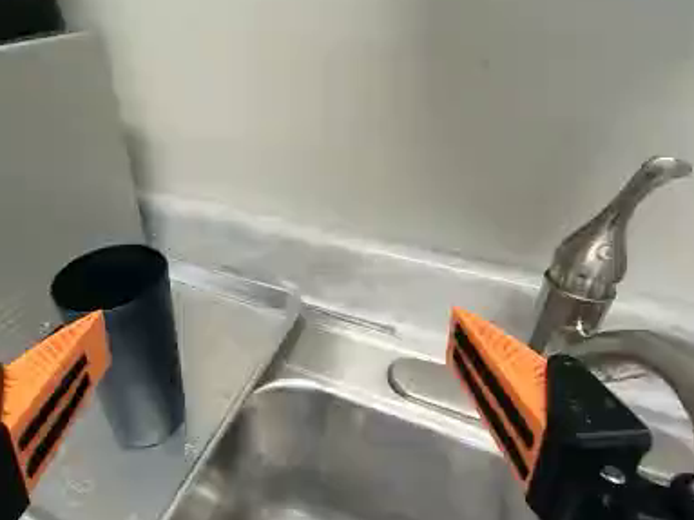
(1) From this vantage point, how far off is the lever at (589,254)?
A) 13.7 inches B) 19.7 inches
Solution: A
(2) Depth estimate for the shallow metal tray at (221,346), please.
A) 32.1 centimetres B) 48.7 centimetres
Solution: B
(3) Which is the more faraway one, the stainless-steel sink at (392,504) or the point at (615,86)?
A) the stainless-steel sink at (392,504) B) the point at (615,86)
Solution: A
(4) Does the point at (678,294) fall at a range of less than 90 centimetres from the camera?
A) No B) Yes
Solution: B
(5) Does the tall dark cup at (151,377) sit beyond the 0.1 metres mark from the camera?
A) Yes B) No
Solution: A
